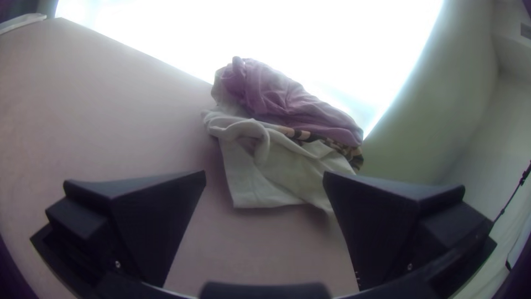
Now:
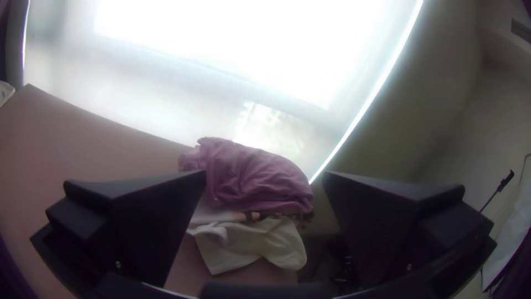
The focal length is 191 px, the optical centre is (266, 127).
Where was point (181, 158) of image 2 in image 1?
[221, 69]
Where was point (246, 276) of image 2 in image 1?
[283, 223]
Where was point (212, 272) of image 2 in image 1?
[236, 203]
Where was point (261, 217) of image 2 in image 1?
[311, 139]
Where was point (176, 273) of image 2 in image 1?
hidden
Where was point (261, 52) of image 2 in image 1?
[304, 18]
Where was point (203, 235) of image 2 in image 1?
[235, 139]
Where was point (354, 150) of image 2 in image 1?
[382, 139]
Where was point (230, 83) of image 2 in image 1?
[272, 42]
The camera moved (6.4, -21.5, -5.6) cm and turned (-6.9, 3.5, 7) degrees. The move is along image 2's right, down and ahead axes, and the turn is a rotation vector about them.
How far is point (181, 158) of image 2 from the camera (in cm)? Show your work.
Same point in image 1: (221, 69)
Lens distortion: too large to triangulate
Depth by eye ≈ 39.6 cm
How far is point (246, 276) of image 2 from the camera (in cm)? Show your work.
Same point in image 1: (283, 223)
Lens distortion: too large to triangulate
Depth by eye ≈ 31.0 cm
